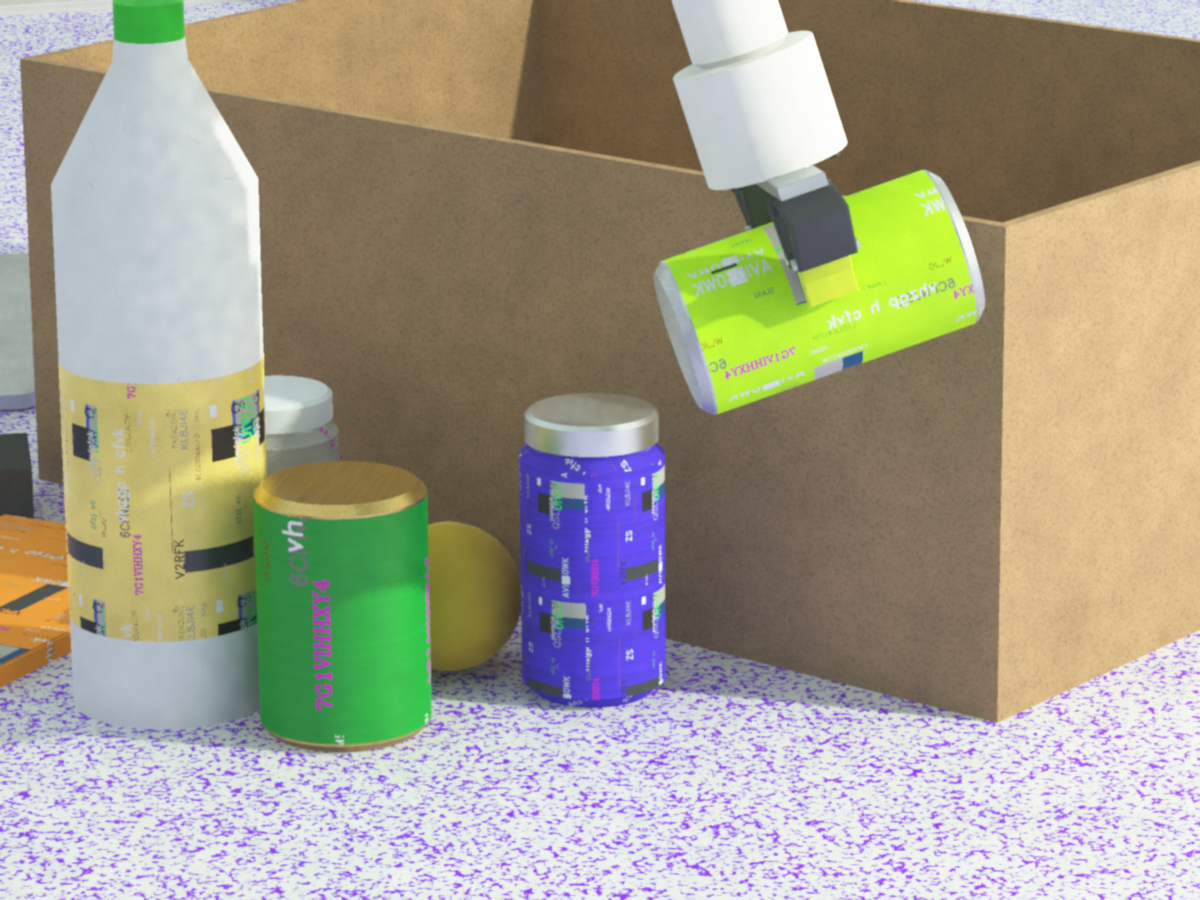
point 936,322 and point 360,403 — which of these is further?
point 360,403

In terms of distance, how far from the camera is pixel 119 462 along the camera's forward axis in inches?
74.83

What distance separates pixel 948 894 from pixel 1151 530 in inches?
12.41

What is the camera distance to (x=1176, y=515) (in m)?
2.016

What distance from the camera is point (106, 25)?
3.510 m

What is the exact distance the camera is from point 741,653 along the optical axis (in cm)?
201.7

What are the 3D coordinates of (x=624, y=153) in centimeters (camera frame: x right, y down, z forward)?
(1.4, -16.7, 251.9)

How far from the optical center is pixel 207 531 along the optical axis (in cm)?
191.2

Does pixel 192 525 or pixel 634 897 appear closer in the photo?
pixel 634 897

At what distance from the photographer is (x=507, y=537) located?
2095 mm

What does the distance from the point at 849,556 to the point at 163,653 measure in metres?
0.303

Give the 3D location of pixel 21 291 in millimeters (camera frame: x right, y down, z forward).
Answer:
(-341, -94, 2635)

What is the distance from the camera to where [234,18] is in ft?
7.694

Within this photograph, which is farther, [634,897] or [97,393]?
[97,393]

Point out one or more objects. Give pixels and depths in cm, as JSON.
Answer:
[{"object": "ball", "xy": [469, 596], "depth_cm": 196.7}]

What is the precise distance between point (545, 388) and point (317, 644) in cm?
22.6

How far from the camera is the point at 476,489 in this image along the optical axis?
2.101m

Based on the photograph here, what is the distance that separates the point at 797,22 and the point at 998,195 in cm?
15.4
